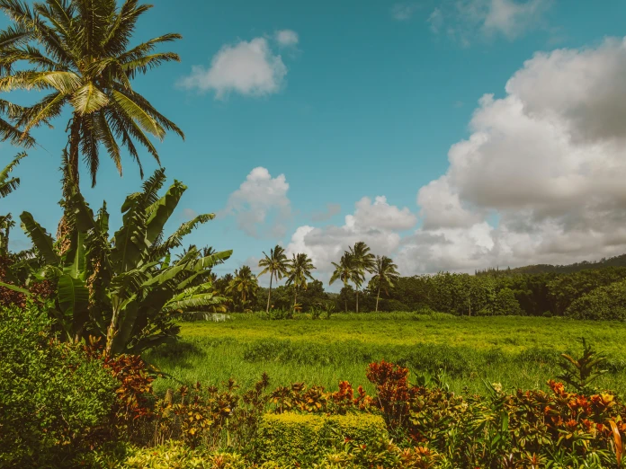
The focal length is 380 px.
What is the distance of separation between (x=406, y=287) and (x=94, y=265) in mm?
67309

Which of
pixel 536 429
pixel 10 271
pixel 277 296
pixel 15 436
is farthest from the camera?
pixel 277 296

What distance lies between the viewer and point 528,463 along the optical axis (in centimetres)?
325

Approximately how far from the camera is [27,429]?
120 inches

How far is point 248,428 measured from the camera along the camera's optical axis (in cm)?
511

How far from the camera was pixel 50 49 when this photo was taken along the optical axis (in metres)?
11.5

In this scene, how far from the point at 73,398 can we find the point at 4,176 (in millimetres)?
8920

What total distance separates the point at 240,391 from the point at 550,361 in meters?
10.3

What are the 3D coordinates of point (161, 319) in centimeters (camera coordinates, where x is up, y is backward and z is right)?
(-204, -895, -365)

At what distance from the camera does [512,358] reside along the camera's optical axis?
1311cm

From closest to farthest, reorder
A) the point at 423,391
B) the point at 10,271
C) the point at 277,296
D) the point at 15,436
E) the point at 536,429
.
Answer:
the point at 15,436, the point at 536,429, the point at 423,391, the point at 10,271, the point at 277,296

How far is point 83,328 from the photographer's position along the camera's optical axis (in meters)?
7.82

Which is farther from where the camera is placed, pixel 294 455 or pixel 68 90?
pixel 68 90

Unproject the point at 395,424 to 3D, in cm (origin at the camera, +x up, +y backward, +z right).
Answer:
(-255, -514, 110)

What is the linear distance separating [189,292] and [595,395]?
25.0ft

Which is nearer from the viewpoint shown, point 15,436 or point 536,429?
point 15,436

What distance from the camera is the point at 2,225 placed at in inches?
398

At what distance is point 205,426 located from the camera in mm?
4553

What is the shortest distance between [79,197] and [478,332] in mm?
25006

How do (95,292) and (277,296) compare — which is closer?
(95,292)

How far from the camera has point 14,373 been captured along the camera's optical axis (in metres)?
3.17

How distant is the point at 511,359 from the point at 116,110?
15.4 meters

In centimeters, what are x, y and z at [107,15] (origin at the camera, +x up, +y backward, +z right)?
(643, -1089, -605)
